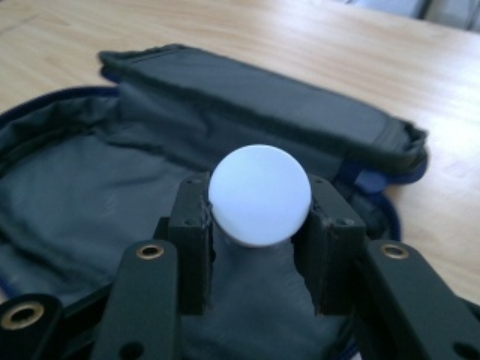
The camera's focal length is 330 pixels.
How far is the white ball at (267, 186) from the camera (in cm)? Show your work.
Actual size ~ 2.8 cm
Edge pixels: (223, 231), (294, 160)
Size in pixels = sqrt((294 - 223)**2 + (231 - 160)**2) = 100 px
Distance = focal length * actual size / size in pixels = 330 * 2.8 / 100 = 9.2 cm
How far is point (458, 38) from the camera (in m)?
0.303
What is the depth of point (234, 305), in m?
0.148
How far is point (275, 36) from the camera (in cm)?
31.5
